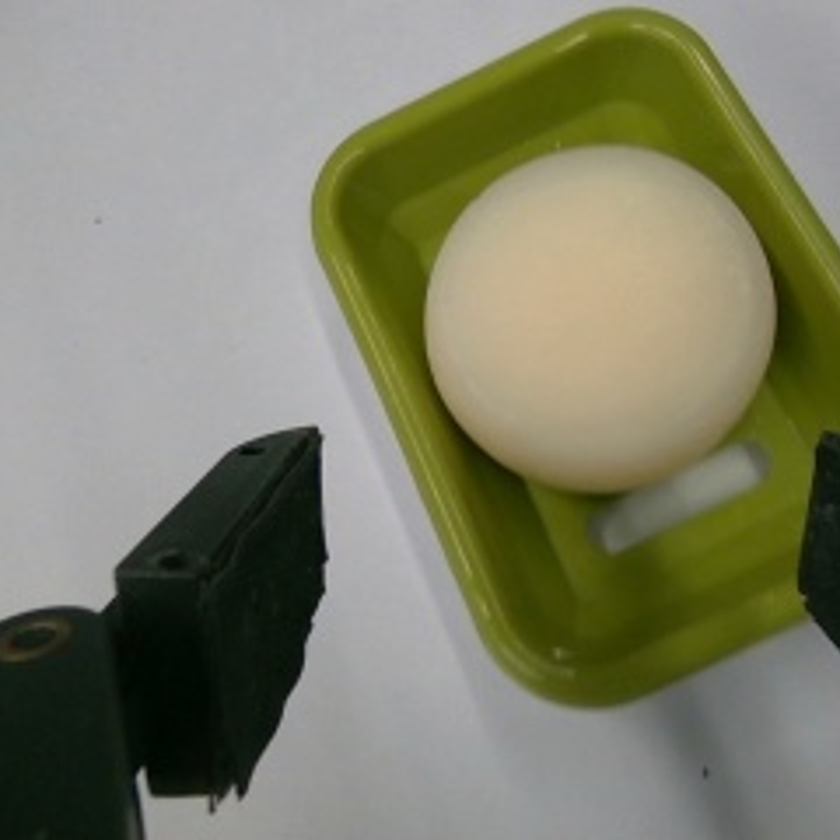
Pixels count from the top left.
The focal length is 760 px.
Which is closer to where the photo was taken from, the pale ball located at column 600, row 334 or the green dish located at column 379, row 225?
Pretty sure it's the pale ball.
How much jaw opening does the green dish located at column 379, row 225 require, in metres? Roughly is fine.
Roughly 0.09 m.
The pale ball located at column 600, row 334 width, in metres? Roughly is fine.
Something like 0.06 m.
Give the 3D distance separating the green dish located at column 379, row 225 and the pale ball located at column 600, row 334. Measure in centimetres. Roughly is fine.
They're about 7 cm apart.
